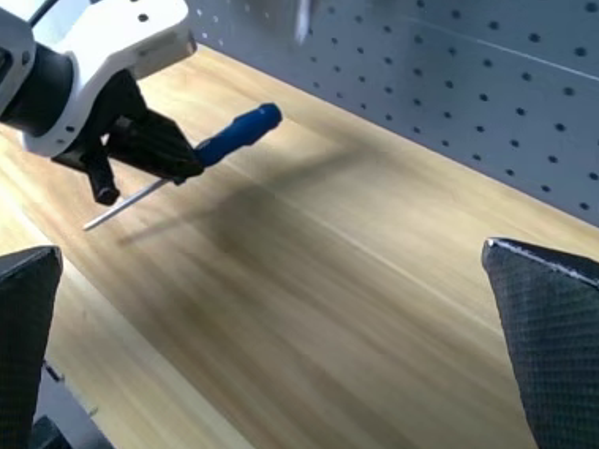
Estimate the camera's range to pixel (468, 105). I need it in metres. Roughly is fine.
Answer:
about 0.43 metres
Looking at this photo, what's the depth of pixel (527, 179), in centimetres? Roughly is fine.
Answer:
about 44 centimetres
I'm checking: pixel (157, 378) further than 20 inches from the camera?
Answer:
no
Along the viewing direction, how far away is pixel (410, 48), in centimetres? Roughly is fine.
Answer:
about 43 centimetres
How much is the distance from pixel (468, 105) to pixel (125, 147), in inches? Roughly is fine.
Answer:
about 9 inches
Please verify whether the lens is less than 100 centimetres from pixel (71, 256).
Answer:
yes
